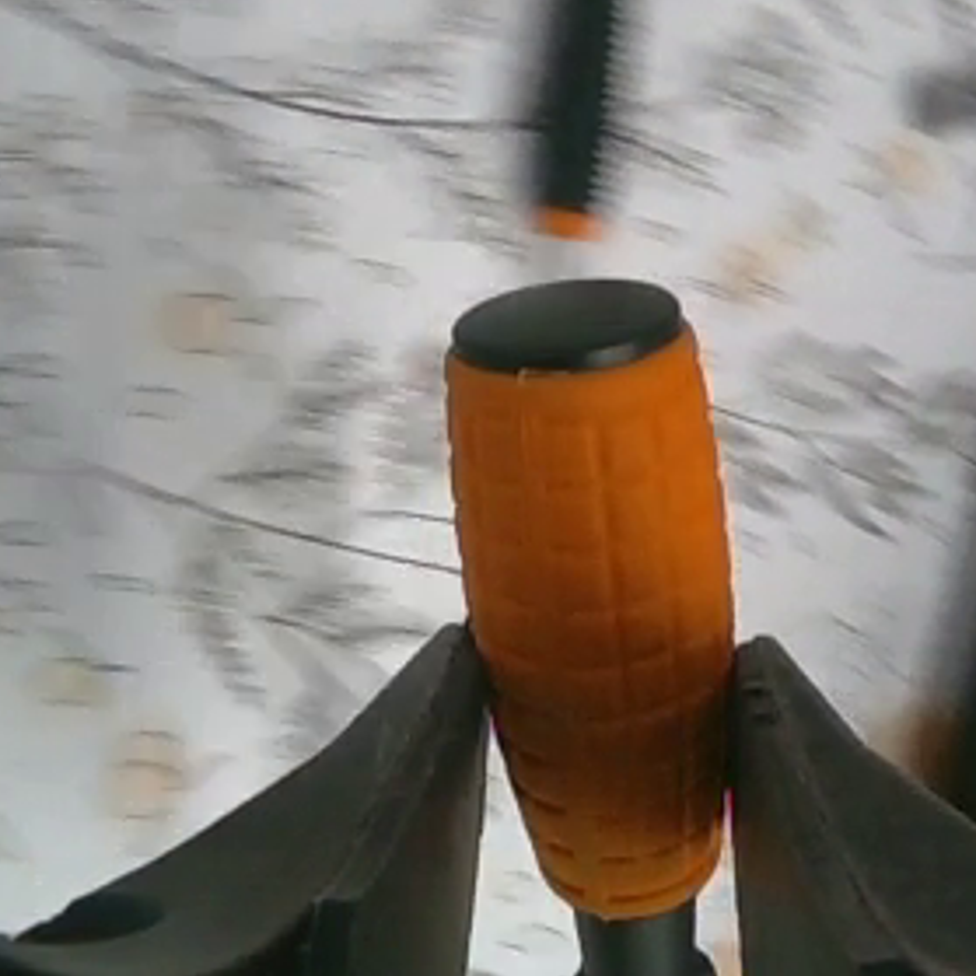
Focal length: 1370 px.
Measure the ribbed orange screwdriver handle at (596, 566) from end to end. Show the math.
Real size ≈ 6.5 cm
Edges: (565, 285), (635, 914)
Apparent size = √((635 - 565)² + (914 - 285)²) = 633 px
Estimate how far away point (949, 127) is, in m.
0.263
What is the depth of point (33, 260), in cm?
18.2
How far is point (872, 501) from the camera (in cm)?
26.8
